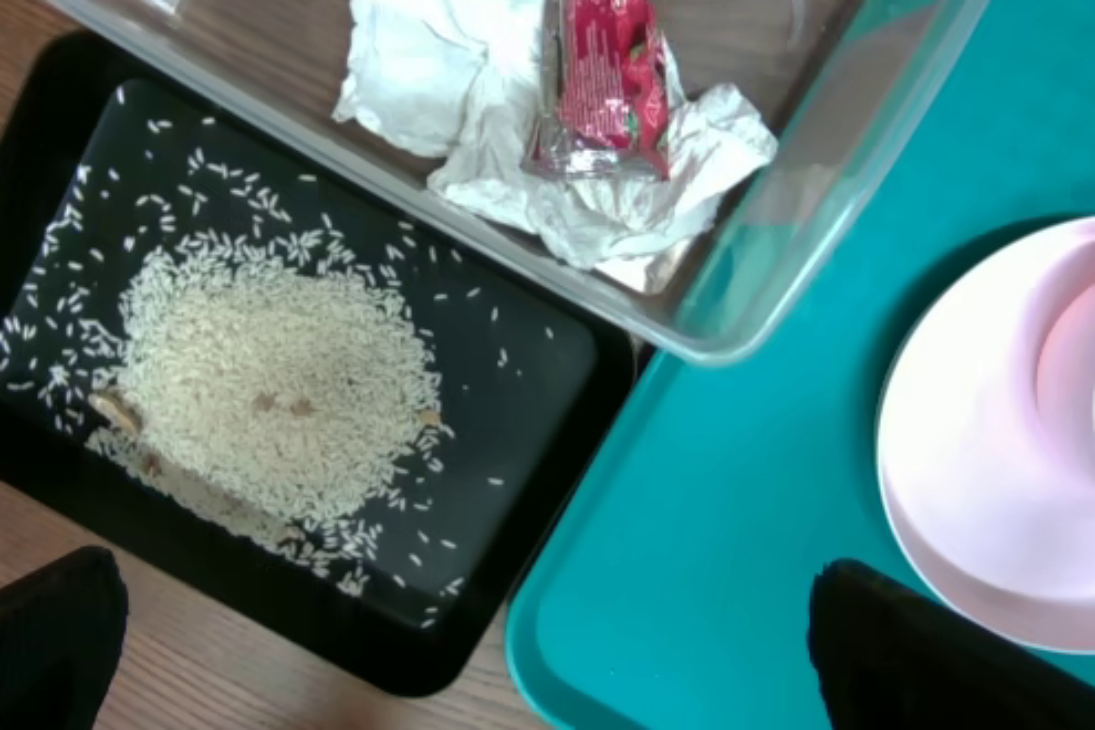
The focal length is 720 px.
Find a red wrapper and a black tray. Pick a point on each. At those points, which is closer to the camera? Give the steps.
Red wrapper: at (598, 136), depth ≈ 25.7 cm
Black tray: at (408, 655), depth ≈ 33.1 cm
Depths: 25.7 < 33.1
Closer to the camera: red wrapper
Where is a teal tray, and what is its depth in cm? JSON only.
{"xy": [726, 498], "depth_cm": 32.5}
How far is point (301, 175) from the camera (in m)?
0.316
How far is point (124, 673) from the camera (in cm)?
35.4
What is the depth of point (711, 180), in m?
0.268
